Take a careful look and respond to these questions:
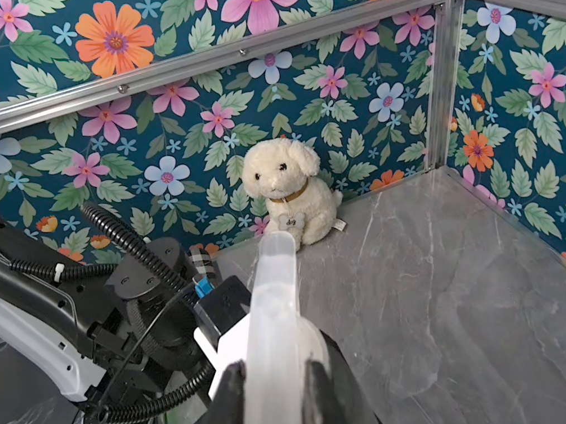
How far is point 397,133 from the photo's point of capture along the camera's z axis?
2.916 feet

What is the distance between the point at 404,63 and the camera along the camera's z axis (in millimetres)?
785

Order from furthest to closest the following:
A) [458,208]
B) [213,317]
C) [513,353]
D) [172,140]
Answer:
[458,208], [172,140], [513,353], [213,317]

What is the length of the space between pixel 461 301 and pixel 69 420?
67.1 cm

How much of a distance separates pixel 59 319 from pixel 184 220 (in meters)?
0.47

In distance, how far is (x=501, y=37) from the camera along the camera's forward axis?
2.191 ft

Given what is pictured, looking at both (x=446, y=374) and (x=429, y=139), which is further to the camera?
(x=429, y=139)

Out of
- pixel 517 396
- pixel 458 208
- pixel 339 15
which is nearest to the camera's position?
pixel 517 396

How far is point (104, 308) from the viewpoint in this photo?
14.12 inches

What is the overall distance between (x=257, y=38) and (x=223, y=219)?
1.253ft

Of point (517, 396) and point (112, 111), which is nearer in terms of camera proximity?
point (517, 396)

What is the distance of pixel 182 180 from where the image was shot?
2.495 feet

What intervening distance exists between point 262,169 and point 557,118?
1.639 ft

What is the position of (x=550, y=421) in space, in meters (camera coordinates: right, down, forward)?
(0.346, 0.252, 0.541)

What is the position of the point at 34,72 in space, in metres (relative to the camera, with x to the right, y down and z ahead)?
(-0.392, -0.205, 0.553)

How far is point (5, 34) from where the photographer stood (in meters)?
0.51

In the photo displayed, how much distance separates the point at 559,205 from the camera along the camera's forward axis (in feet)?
2.27

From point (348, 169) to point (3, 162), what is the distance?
695 millimetres

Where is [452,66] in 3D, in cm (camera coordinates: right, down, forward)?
(35.7, -29.0, 79.4)

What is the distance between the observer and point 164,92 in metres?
0.65

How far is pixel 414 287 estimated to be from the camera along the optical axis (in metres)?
0.71

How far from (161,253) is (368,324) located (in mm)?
469

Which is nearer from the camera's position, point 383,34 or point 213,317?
point 213,317
